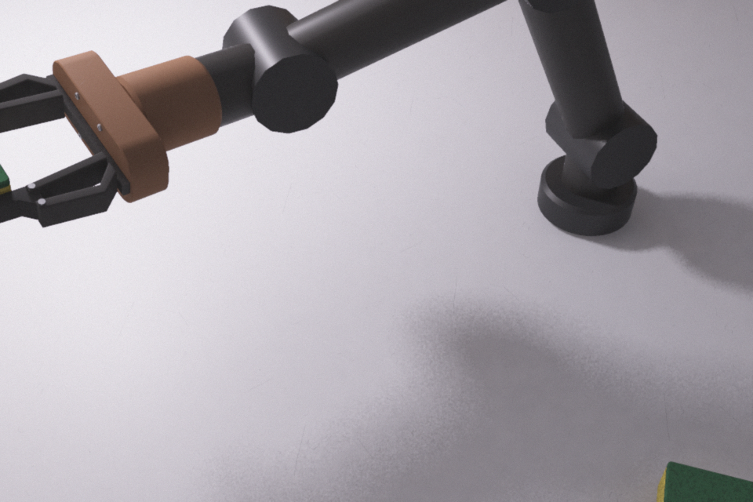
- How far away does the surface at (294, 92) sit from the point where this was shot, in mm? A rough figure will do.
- 684 millimeters.
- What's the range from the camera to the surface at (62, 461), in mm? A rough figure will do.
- 691 millimeters.
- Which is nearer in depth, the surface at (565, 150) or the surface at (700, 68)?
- The surface at (565, 150).
